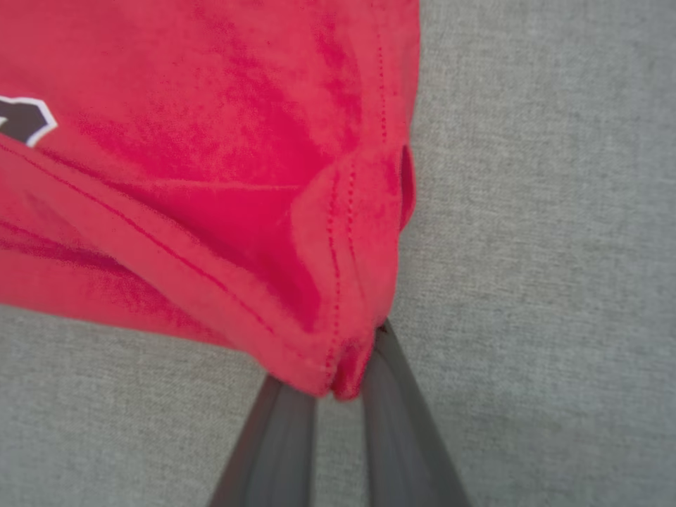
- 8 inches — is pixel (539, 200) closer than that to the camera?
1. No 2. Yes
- 2.
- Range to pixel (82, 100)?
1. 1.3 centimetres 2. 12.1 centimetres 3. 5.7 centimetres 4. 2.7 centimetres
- 2.
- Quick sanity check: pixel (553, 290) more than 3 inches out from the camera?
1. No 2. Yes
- 2.
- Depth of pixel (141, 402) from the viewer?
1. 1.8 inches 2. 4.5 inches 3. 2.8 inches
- 2.
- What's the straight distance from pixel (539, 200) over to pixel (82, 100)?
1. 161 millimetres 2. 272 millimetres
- 1.
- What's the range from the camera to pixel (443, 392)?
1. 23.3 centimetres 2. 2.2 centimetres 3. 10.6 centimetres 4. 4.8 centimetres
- 3.
